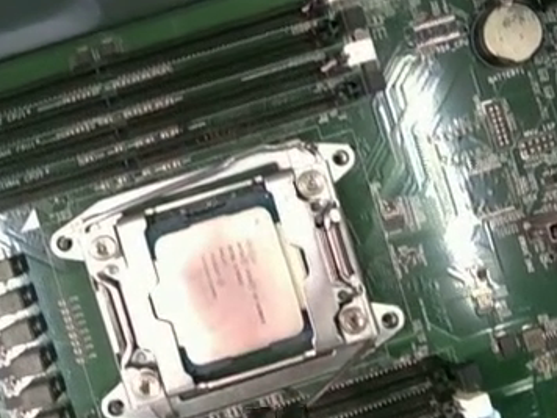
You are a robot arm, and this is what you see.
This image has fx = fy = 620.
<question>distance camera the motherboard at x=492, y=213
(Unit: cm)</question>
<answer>It's about 21.4 cm away.</answer>
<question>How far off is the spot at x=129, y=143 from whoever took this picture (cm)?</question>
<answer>Around 20.0 cm.</answer>
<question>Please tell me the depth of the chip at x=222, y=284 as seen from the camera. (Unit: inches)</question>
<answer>7.8 in, roughly.</answer>
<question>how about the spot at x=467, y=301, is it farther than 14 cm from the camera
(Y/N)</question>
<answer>Y</answer>
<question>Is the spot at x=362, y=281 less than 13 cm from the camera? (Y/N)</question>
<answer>N</answer>
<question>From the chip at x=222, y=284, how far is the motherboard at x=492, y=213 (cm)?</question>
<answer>About 9.4 cm apart.</answer>
